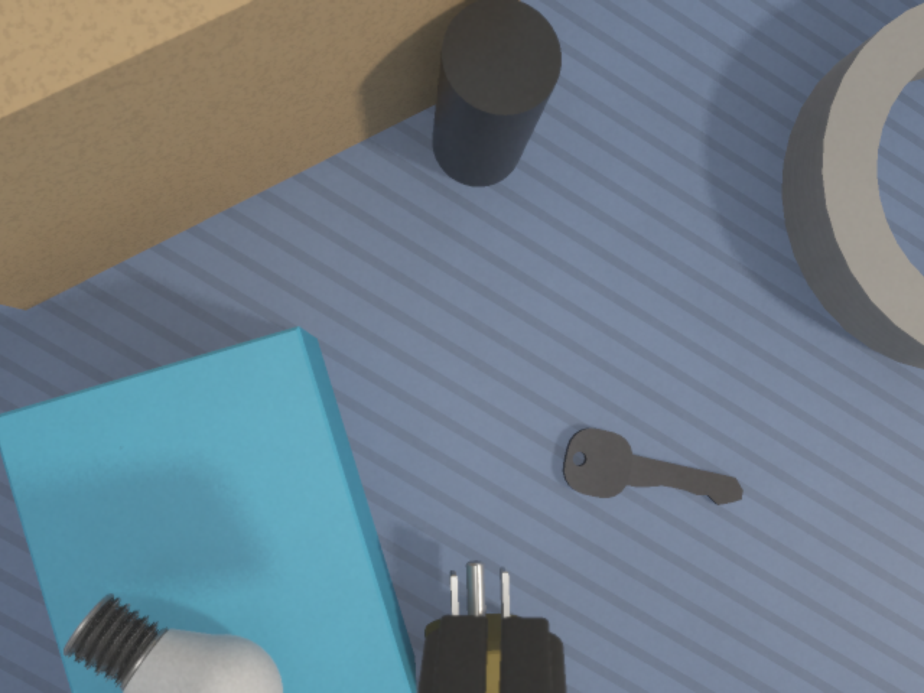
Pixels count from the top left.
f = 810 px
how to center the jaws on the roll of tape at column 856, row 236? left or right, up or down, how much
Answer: Right 3.8 inches, up 1.5 inches.
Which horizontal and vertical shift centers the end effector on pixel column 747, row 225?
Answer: Right 2.9 inches, up 1.4 inches.
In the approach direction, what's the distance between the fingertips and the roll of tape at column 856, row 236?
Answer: 4.4 inches.
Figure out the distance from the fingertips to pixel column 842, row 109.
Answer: 6.8 inches.
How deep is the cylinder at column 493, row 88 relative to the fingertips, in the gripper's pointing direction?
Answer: 3.1 inches.
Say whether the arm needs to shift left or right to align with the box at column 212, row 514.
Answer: Left.
